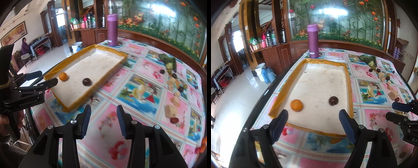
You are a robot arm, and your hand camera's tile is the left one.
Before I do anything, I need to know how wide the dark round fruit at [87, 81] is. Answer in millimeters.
30
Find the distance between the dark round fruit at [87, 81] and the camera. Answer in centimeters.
23.6
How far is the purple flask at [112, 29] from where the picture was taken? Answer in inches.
15.2
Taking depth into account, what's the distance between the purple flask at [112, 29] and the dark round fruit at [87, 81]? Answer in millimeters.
375
